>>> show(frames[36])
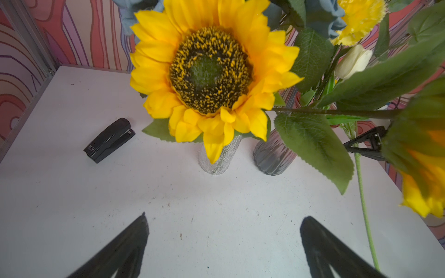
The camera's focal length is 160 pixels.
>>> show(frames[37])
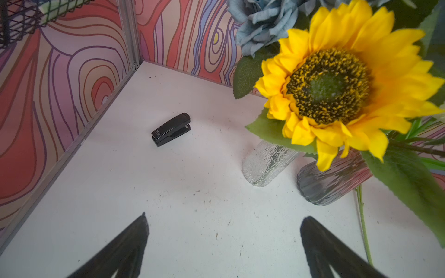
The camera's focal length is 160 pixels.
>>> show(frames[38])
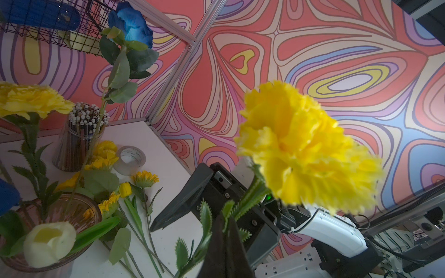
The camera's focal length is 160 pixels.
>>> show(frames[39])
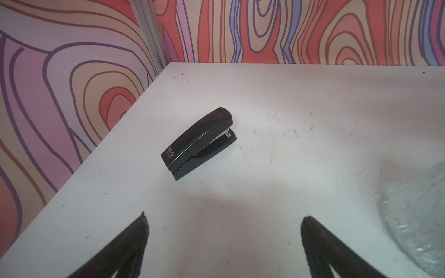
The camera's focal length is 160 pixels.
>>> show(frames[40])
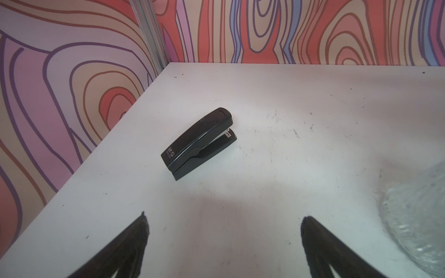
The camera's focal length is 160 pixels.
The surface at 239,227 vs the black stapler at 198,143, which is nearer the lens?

Of the surface at 239,227 and the black stapler at 198,143, the one in front from the camera's view is the surface at 239,227.

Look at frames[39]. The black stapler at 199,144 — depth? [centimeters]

From the lens, the black stapler at 199,144 is about 19.0 cm away.

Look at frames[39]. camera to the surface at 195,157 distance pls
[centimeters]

The surface at 195,157 has a depth from the camera of 20.0 cm.

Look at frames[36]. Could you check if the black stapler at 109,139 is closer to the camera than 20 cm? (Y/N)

N

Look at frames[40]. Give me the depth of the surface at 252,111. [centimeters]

From where the picture was taken, the surface at 252,111 is about 27.2 cm away.

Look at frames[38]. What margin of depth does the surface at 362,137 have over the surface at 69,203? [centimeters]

Relative to the surface at 69,203, the surface at 362,137 is further back by 32.4 cm.

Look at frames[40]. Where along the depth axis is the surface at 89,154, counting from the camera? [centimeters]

The surface at 89,154 is at a depth of 29.1 cm.

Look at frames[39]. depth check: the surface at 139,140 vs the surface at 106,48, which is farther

Of the pair the surface at 139,140 and the surface at 106,48, the one farther out is the surface at 106,48.

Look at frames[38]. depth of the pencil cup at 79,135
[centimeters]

The estimated depth of the pencil cup at 79,135 from the camera is 39.8 cm.

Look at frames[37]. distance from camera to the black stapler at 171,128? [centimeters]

The distance between the lens and the black stapler at 171,128 is 38.4 cm.

